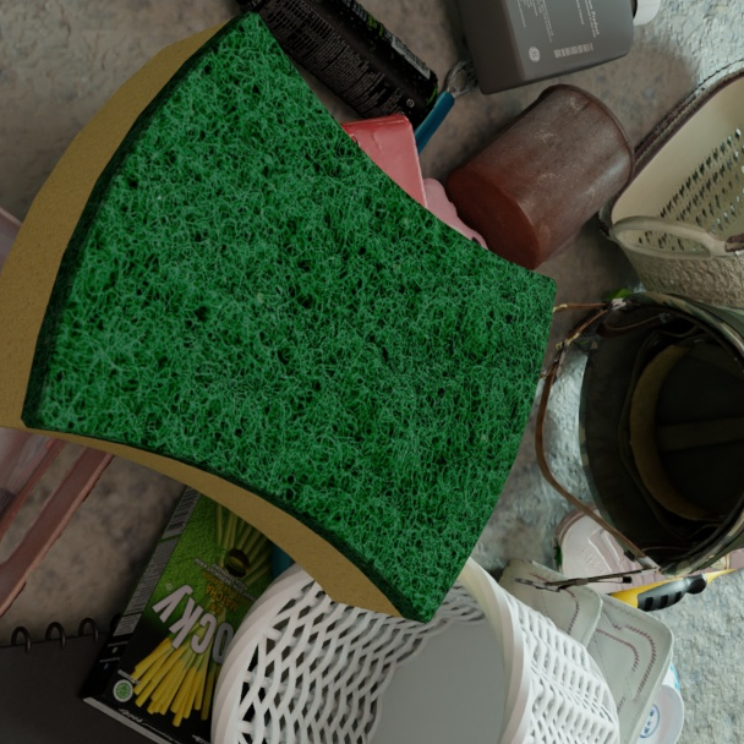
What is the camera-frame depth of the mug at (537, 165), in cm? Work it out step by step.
Edges: (476, 231), (613, 112)
Real size across the line of sight ≈ 12.8 cm
Apparent size = sqrt((613 - 476)^2 + (231 - 112)^2) = 181 px
Focal length ≈ 1120 px
Depth = focal length * real size / apparent size = 1120 * 12.8 / 181 = 79.2 cm
